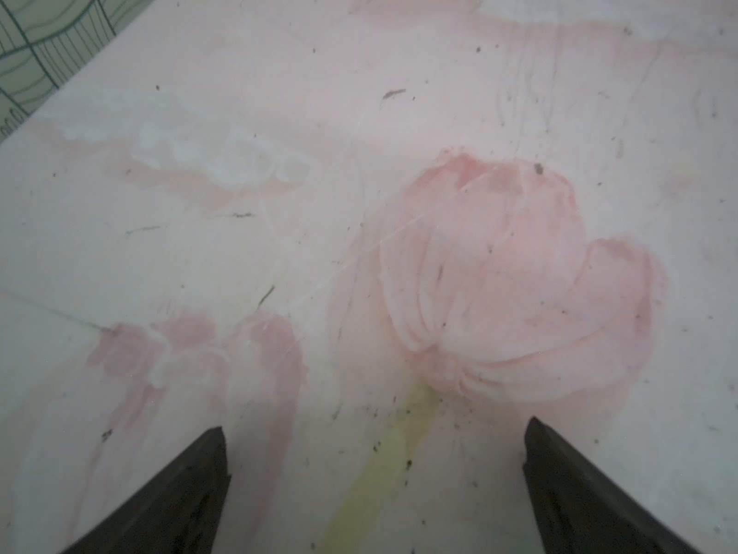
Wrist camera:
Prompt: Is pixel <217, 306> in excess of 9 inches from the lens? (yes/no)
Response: No

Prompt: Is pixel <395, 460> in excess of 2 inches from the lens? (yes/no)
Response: Yes

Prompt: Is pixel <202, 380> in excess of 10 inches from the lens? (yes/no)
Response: No

